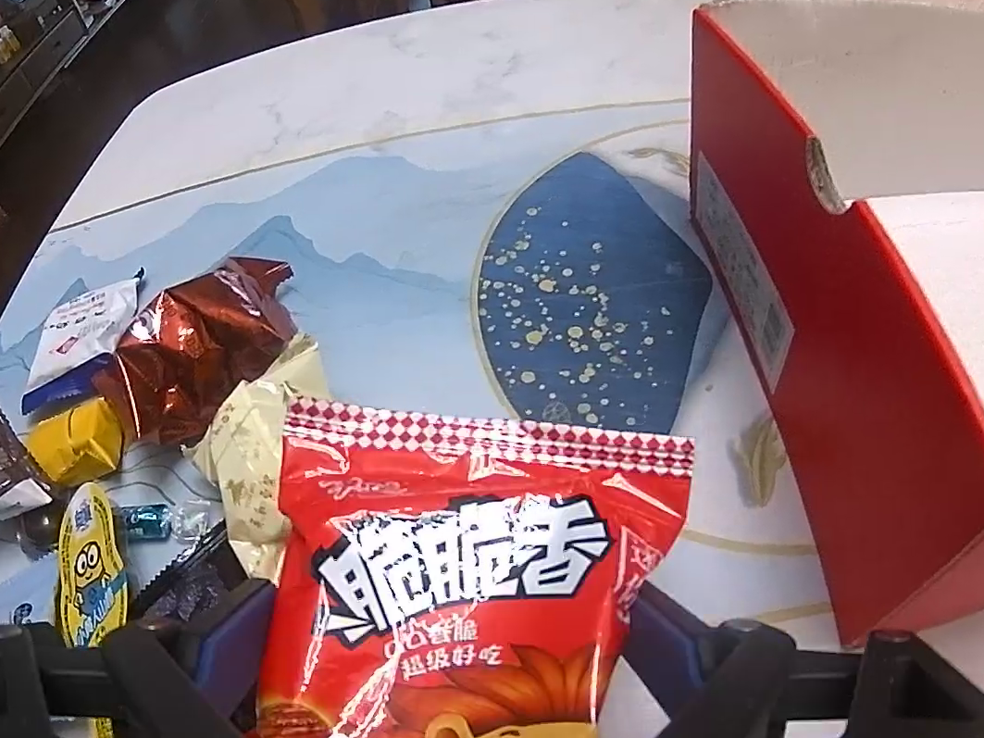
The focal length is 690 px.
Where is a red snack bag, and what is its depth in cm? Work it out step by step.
Location: (464, 569)
Endpoints: (278, 595), (625, 631)
Size in the image = sqrt((625 - 278)^2 + (631 - 595)^2) = 349 px
Actual size ≈ 6.8 cm
Depth = focal length * actual size / size in the image = 690 * 6.8 / 349 = 13.4 cm
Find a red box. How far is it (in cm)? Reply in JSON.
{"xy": [952, 215], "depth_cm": 26.9}
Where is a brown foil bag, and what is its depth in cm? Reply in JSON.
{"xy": [212, 331], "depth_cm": 25.4}
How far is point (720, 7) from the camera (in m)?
0.209
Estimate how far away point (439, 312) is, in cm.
29.6
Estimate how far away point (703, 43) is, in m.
0.211
